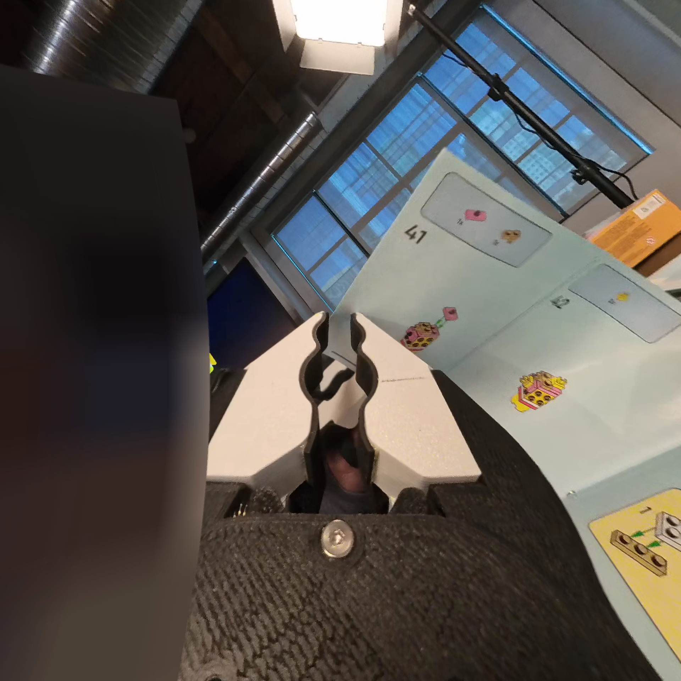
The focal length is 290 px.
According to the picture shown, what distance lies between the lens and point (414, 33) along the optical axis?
2289 millimetres

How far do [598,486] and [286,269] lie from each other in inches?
137.76

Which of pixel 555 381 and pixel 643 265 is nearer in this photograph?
pixel 555 381

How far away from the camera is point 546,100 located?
2609 millimetres

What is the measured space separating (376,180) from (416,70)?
106.1cm

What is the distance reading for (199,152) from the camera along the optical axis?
101.70 inches

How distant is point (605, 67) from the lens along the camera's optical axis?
2.395 metres

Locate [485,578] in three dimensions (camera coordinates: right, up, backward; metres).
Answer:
(0.023, -0.038, -0.045)

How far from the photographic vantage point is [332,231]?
3.273m

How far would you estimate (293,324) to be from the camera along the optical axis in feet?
5.776

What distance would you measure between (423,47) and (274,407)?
4030mm

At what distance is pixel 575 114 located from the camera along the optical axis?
255.2 centimetres

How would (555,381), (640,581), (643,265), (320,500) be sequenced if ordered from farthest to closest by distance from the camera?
(643,265)
(320,500)
(555,381)
(640,581)

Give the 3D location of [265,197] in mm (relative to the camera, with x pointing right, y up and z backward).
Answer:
(-716, 1373, -2741)

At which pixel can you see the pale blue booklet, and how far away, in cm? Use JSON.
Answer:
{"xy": [479, 368], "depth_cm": 16.1}

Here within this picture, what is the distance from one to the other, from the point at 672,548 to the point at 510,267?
109 mm

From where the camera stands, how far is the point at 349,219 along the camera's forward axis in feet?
10.516

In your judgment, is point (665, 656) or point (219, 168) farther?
point (219, 168)
